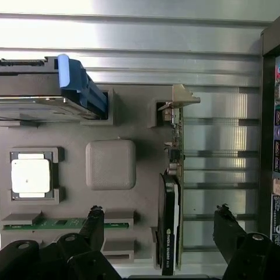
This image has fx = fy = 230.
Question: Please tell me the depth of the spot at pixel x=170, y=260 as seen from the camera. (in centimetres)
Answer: 20 centimetres

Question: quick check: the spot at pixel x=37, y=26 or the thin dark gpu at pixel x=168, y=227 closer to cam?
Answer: the thin dark gpu at pixel x=168, y=227

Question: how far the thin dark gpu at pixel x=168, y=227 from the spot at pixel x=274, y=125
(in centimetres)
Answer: 17 centimetres

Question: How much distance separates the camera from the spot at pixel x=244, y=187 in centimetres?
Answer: 28 centimetres

